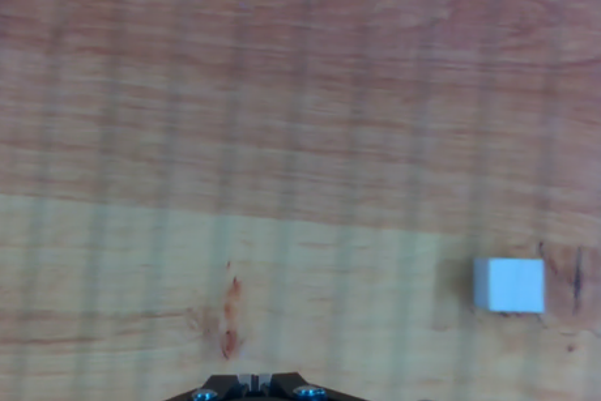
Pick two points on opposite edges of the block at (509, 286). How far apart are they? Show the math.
True size: about 3.0 cm
Opposite edges: (509, 259), (509, 311)
Size in the image = 311 - 259 = 52 px
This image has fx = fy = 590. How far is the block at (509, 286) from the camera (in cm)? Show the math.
Depth = focal length * true size / size in the image = 590 * 3.0 / 52 = 34.0 cm
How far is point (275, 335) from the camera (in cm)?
37.6
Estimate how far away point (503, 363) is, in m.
0.369
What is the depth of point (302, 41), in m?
0.384
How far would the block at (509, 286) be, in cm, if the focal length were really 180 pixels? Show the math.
Depth = focal length * true size / size in the image = 180 * 3.0 / 52 = 10.4 cm
